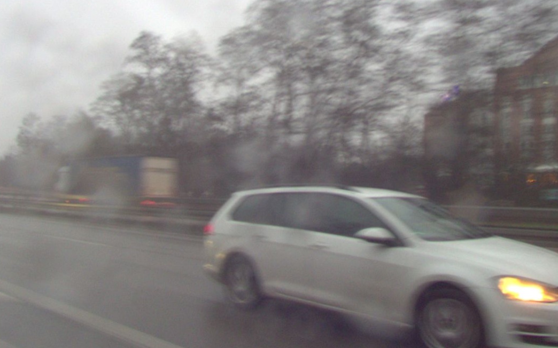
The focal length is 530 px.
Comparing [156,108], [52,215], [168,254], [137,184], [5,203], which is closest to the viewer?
[168,254]

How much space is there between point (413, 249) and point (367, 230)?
0.63 metres

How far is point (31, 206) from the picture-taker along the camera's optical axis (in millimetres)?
28750

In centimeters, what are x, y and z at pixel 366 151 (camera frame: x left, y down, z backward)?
(-679, -166, -4106)

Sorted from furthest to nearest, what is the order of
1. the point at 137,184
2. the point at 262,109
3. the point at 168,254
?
1. the point at 262,109
2. the point at 137,184
3. the point at 168,254

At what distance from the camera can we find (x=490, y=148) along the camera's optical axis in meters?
37.7

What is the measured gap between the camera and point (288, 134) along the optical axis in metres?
46.0

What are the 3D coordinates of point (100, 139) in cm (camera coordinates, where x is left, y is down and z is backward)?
(2470, -468, -7421)

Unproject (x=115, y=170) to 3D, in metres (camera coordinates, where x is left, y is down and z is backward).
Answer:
(12.98, -0.27, -42.56)

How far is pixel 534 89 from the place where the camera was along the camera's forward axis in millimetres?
28809

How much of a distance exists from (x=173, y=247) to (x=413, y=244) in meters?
8.38

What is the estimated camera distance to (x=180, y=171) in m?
40.0

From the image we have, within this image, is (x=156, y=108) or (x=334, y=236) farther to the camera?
(x=156, y=108)

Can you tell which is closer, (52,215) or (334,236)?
(334,236)

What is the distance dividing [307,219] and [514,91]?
27.1 m

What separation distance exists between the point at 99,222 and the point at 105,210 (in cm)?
60

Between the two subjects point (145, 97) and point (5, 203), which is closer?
point (5, 203)

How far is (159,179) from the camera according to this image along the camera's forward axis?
38762 millimetres

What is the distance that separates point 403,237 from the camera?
6.08 metres

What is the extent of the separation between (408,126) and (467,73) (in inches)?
389

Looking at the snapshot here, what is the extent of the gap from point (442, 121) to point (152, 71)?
123 feet

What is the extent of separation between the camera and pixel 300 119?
39.9 m

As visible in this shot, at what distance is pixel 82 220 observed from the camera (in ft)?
80.3
